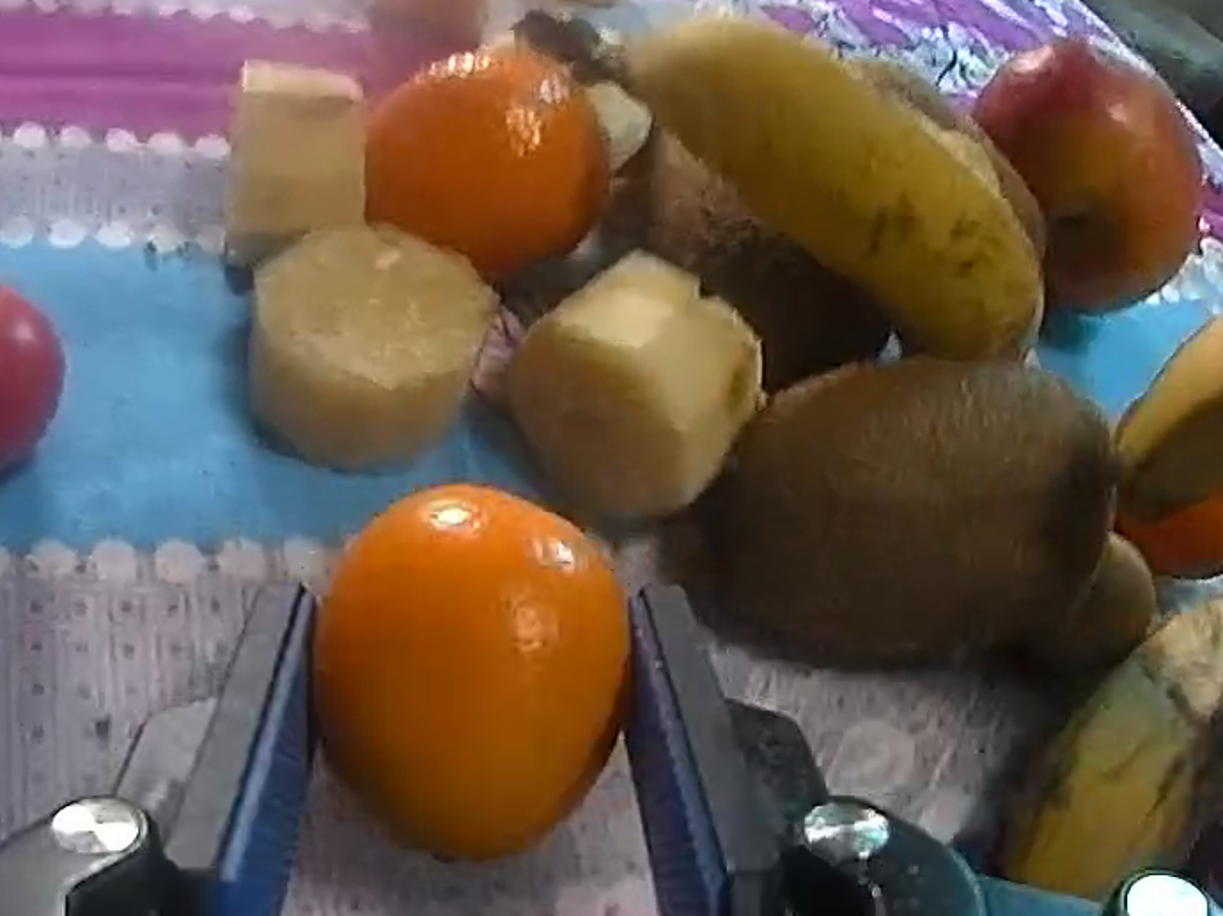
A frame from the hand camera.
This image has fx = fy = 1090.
Which way the brown kiwi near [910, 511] moves to reach the red apple, left or right in the image: right.
Along the image's vertical axis, the red apple is displaced from the brown kiwi in this direction: up.
toward the red apple, the camera-relative depth direction for the brown kiwi: farther
With the camera unmoved, the horizontal direction the pale round peeled fruit slice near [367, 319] must move in to be centred is right.
The vertical direction in the picture that takes the pale round peeled fruit slice to the brown kiwi is down.
